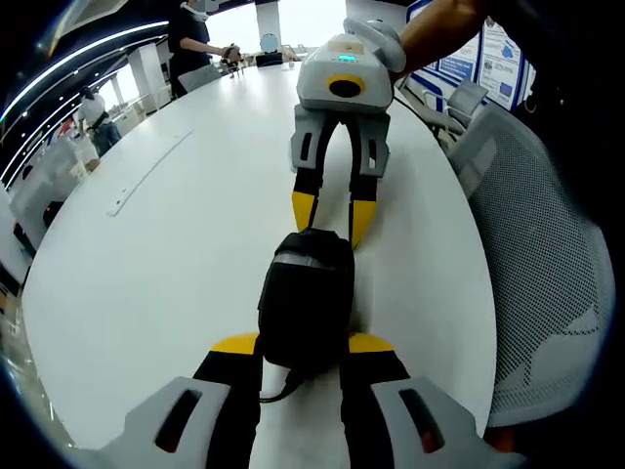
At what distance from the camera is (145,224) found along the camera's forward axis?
235 millimetres

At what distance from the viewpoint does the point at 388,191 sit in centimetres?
24.7

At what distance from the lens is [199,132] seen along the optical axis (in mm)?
406

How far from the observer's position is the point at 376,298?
169mm

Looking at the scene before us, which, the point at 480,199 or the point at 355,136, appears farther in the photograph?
the point at 480,199

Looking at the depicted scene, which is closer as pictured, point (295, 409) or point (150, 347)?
point (295, 409)

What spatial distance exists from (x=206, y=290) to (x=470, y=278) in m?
0.278

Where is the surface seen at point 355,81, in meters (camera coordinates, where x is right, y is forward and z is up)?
(0.033, 0.109, 0.107)

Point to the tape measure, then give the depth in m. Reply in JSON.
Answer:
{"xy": [308, 303], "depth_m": 0.090}

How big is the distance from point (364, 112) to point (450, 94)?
9.870 feet

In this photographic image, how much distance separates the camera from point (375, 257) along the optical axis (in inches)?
7.61

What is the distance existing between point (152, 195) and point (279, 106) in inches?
14.99

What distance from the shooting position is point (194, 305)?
0.554ft

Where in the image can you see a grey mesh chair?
[537,254]

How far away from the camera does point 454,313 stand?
15.5 centimetres

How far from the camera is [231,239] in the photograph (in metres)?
0.212

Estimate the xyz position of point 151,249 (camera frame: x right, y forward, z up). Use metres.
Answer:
(-0.200, 0.208, -0.015)

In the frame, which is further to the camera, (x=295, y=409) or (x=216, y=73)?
(x=216, y=73)

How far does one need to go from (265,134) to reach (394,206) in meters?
0.276
